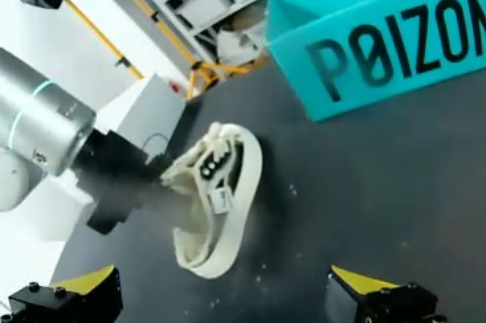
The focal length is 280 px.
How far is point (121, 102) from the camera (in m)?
0.834
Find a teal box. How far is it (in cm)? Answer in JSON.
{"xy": [416, 13], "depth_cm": 24.9}
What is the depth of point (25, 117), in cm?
24.7
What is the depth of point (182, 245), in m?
0.376
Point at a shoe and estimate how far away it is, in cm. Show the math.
Location: (219, 172)
Endpoints: (165, 185), (249, 209)
Apparent span = √((249 - 165)² + (209 - 185)²) = 87 px
Actual span ≈ 12.3 cm
Depth = focal length · actual span / apparent span = 280 · 12.3 / 87 = 39.6 cm
